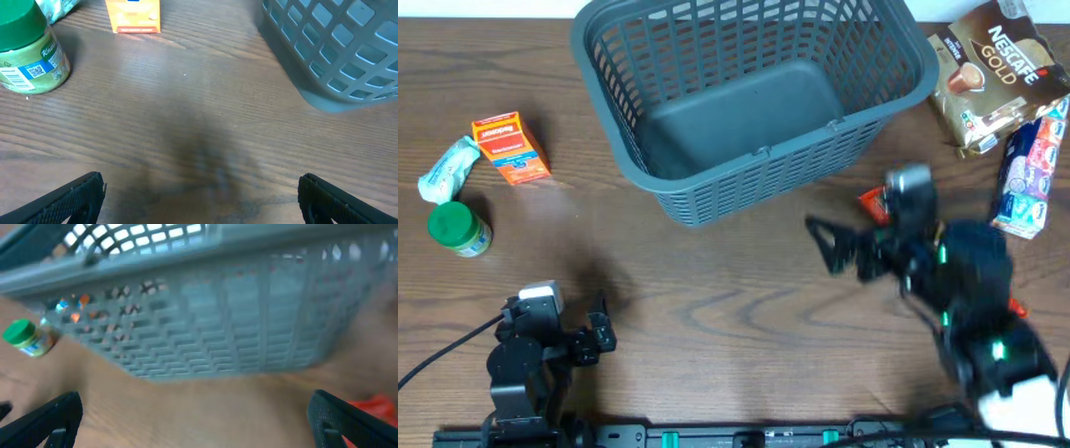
Could you estimate how far the green-lidded jar seen at [28, 53] is from the camera?
A: 0.180 m
B: 0.270 m
Answer:
A
How far does the camera sit from the container seen at [336, 56]?
A: 0.194 m
B: 0.099 m
Answer:
A
Work out how far the spot at [211, 37] is from the camera's viewpoint.
A: 0.314 m
B: 0.120 m
C: 0.194 m
Answer:
A
